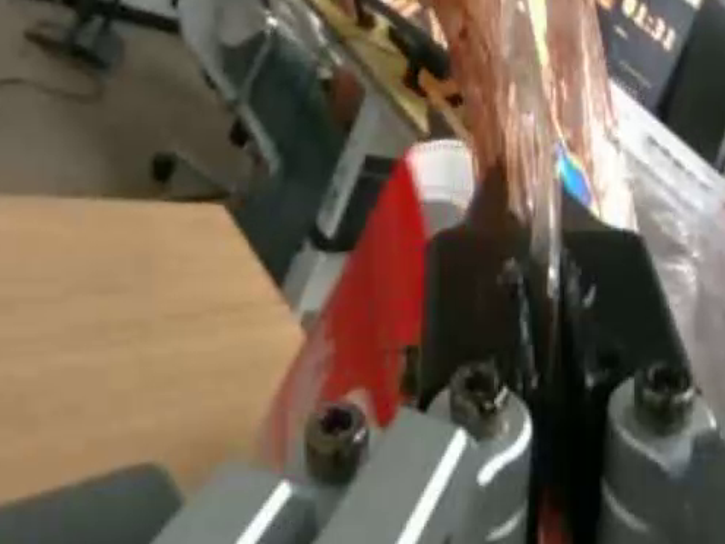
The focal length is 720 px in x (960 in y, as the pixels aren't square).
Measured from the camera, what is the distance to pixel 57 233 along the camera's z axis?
64.3 centimetres

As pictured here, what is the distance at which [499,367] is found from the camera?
0.10 meters

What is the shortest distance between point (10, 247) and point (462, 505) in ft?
1.94

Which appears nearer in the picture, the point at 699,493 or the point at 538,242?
the point at 699,493

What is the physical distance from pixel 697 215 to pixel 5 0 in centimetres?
280.0

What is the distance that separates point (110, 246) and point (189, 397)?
14.5cm

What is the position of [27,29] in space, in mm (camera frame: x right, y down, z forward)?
(-1167, -643, 2637)

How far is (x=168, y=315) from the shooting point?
650 mm

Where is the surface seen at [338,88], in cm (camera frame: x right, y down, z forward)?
(-5.6, -34.5, 178.8)

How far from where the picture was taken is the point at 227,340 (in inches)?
26.52

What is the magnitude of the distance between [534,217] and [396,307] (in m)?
0.15

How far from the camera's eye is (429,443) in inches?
3.32

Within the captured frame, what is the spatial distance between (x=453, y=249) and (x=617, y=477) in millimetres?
41

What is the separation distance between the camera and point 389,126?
148.3 centimetres

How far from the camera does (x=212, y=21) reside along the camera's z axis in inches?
79.12

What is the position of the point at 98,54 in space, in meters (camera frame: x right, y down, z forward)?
(-0.954, -0.601, 2.721)

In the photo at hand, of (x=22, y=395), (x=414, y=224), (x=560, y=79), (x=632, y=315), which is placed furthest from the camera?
(x=22, y=395)

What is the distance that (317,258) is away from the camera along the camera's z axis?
1.72m

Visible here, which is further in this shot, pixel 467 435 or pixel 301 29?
pixel 301 29

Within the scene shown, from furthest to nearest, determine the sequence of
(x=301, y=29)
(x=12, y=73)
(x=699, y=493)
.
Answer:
1. (x=12, y=73)
2. (x=301, y=29)
3. (x=699, y=493)

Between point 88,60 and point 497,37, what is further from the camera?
point 88,60

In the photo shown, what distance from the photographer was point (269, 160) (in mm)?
1901
